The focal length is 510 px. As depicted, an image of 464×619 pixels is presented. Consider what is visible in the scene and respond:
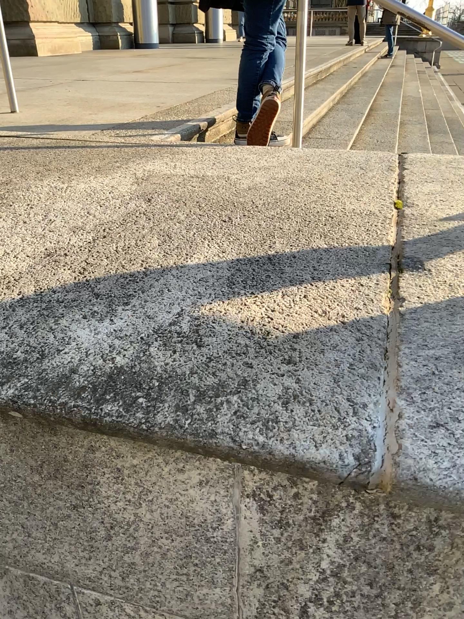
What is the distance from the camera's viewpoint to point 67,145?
1794mm

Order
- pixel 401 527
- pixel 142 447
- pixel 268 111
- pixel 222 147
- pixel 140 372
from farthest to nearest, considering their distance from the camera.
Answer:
pixel 268 111 > pixel 222 147 > pixel 142 447 > pixel 401 527 > pixel 140 372

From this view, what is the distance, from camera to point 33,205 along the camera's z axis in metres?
1.17

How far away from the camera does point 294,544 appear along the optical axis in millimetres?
744

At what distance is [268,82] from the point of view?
2430 mm

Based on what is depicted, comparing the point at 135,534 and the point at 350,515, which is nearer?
the point at 350,515

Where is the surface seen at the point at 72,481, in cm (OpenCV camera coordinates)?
(-26, 29, 83)

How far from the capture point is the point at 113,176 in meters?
1.37

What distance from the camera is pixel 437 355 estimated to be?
2.08 ft

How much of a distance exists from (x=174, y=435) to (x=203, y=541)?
0.35 m

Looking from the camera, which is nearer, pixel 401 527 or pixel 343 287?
pixel 401 527

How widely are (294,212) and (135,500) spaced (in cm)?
64

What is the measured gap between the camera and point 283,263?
874 mm

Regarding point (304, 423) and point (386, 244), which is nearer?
point (304, 423)

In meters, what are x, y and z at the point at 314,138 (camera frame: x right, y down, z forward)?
(0.57, -1.12, 3.50)

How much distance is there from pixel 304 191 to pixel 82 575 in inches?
36.9

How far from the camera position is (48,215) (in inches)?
43.6

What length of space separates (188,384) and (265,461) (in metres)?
0.13

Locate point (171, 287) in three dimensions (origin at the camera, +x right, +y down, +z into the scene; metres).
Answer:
(-0.09, -0.02, 0.80)

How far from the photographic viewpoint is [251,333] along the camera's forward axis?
68cm

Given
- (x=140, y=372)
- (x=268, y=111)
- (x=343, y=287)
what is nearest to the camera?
(x=140, y=372)

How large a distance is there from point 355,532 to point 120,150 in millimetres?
1394

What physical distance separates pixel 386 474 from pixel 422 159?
1.29 meters
